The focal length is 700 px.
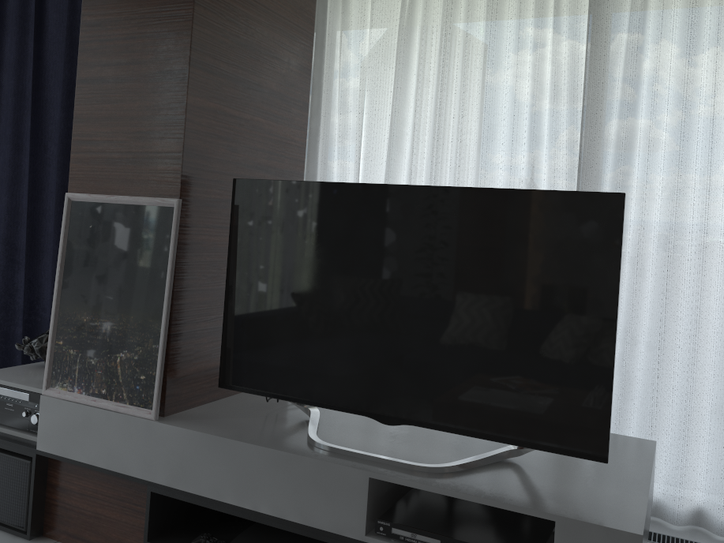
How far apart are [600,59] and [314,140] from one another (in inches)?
58.8

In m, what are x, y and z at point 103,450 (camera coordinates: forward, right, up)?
(2.30, -0.84, -0.58)

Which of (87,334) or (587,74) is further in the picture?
(587,74)

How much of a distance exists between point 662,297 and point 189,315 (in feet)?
6.41

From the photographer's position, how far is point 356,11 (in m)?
3.59

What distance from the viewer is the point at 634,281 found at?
3036 millimetres

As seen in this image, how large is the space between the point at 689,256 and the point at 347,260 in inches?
65.1

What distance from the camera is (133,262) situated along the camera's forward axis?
2289mm

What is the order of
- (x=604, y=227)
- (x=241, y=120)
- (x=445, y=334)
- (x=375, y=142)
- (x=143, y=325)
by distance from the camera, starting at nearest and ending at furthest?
(x=604, y=227), (x=445, y=334), (x=143, y=325), (x=241, y=120), (x=375, y=142)

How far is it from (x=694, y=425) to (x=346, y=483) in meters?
1.75

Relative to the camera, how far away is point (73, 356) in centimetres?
238

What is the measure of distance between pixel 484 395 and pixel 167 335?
101 cm

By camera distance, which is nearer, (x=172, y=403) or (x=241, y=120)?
(x=172, y=403)

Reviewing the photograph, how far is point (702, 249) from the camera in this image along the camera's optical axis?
2926 mm

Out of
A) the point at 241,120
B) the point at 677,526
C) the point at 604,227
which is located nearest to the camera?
the point at 604,227

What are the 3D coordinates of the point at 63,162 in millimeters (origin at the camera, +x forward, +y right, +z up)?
(3865, -1679, 614)

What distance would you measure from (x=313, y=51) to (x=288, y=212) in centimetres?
176

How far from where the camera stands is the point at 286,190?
2.23 metres

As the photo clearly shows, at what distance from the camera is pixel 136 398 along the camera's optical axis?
7.42 feet

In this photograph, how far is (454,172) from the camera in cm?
339

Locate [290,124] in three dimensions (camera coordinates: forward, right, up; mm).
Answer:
(2799, -289, 599)

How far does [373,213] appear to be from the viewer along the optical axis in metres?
2.11
